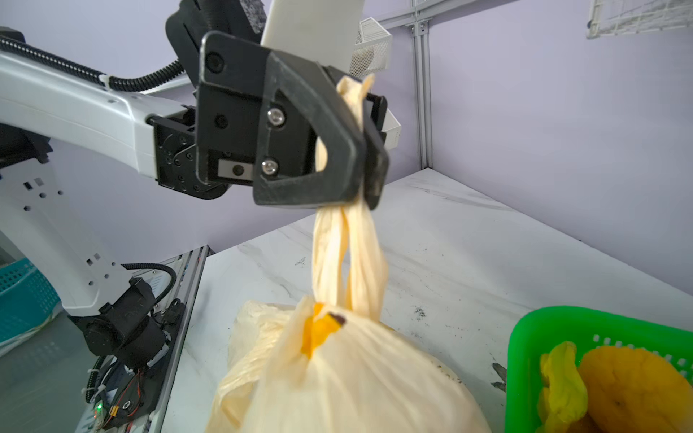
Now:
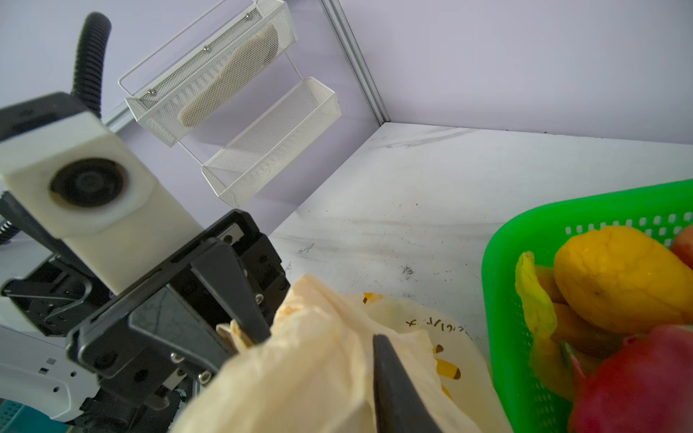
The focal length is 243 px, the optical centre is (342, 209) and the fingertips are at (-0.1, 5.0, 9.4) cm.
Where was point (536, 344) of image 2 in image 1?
[550, 426]
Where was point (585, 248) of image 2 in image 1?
[618, 360]
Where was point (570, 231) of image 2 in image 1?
[597, 339]
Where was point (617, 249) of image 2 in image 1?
[649, 371]
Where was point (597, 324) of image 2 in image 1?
[608, 430]
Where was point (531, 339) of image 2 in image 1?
[541, 421]
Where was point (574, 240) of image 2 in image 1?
[607, 349]
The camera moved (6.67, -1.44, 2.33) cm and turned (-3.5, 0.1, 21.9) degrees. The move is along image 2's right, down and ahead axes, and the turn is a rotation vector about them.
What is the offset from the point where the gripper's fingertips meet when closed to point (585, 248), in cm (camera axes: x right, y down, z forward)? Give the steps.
Match in image 1: (618, 360)
Lens distortion: small
With the camera's turn undone = (618, 360) rotated by (3.5, -0.1, -21.9) degrees = (644, 231)
Shift in x = 644 − 585 = 59 px
Pixels from centre = 644 − 342 = 302 px
Depth = (focal length × move right − pixels from centre × move ahead) / shift = (243 × 6.67 − 302 × 2.33) / 59 = (1620.81 − 703.66) / 59 = 917.15 / 59 = 15.5 cm
Right of the camera ≈ 15.6 cm
Down from the camera ≈ 2.3 cm
From the fingertips = (right, down, depth) − fingertips = (15.6, 2.3, 15.5) − (-0.1, 5.0, 9.4) = (15.7, -2.7, 6.1) cm
Between the fingers? no
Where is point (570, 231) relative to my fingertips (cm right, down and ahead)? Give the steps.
Match in image 1: (597, 339)
Lens distortion: small
With the camera's turn undone = (597, 339) rotated by (3.5, -0.1, -21.9) degrees = (618, 220)
Shift in x = 618 − 570 = 48 px
Pixels from centre = 618 − 342 = 276 px
Depth = (focal length × move right − pixels from centre × move ahead) / shift = (243 × 6.67 − 276 × 2.33) / 48 = (1620.81 − 643.08) / 48 = 977.73 / 48 = 20.4 cm
Right of the camera ≈ 19.2 cm
Down from the camera ≈ 1.7 cm
From the fingertips = (right, down, depth) − fingertips = (19.2, 1.7, 20.4) − (-0.1, 5.0, 9.4) = (19.3, -3.3, 11.0) cm
Between the fingers? no
